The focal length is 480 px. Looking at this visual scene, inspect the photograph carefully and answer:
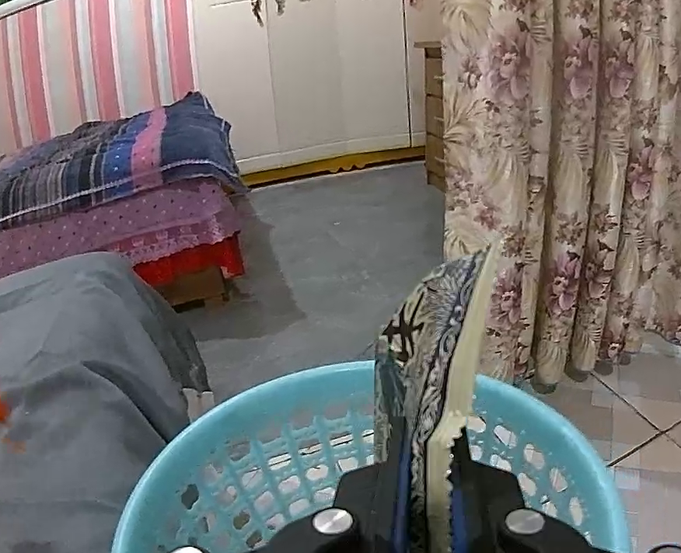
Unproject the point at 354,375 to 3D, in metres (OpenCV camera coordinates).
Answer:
(0.008, 0.063, 0.303)

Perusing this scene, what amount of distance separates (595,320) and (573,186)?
11.70 inches

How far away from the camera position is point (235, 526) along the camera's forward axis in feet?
0.914

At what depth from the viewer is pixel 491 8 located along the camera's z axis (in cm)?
59.0

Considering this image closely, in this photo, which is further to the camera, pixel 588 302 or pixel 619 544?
pixel 588 302

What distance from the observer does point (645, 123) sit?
689mm

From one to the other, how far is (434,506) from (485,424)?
0.204m

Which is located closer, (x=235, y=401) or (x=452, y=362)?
(x=452, y=362)

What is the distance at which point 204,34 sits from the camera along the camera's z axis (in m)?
2.302

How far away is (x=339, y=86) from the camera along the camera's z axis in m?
2.624

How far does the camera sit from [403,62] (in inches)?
104.35

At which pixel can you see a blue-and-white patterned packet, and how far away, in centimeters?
(424, 355), 11.3 centimeters

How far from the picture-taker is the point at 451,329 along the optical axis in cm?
10.5

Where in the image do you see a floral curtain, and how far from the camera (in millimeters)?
(619,168), 713 millimeters

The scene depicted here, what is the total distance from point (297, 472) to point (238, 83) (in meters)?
2.523

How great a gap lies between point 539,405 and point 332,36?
267.6 centimetres

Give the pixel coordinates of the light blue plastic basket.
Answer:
(238, 456)

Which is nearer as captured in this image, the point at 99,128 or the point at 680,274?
the point at 680,274

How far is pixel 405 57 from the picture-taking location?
2645 mm

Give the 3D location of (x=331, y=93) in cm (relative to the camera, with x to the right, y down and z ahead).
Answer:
(-7.9, -105.2, 263.0)
